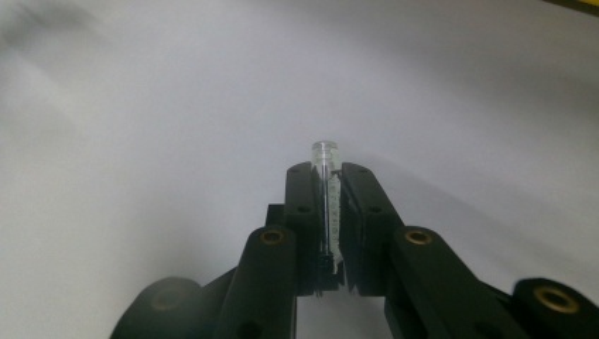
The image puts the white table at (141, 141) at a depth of seven inches.
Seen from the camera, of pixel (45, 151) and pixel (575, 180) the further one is pixel (45, 151).
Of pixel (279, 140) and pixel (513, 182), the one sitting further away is pixel (279, 140).
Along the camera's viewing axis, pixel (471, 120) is five inches out.
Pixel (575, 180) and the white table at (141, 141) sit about eight inches from each other.
